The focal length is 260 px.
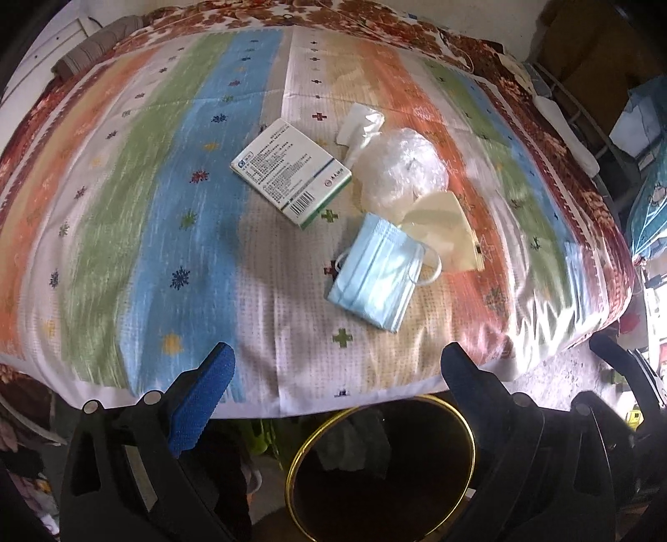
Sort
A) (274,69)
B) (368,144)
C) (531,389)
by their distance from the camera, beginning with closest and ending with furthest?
(368,144), (274,69), (531,389)

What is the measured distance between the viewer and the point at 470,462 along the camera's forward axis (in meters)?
0.243

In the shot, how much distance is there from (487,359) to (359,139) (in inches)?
11.08

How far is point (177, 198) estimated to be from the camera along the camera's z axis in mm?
227

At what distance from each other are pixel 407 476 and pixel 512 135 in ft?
2.610

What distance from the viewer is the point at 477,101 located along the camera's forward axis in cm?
49.9

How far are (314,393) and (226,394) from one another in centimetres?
7.5

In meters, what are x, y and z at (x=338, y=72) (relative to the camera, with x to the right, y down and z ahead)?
(0.002, -0.386, 0.376)

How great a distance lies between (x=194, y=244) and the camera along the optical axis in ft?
0.695

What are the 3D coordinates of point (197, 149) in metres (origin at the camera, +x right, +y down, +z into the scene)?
(-0.172, -0.155, 0.255)

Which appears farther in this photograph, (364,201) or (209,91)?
(209,91)

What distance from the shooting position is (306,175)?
0.221 m

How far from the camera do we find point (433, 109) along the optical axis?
396 millimetres

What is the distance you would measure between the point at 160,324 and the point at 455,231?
274 mm

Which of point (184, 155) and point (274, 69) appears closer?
point (184, 155)

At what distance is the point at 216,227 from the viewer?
22.3cm

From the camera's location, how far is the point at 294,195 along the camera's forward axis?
22.0cm

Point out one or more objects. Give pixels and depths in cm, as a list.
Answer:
- bed (124, 233): 19.9 cm
- face mask (375, 274): 20.5 cm
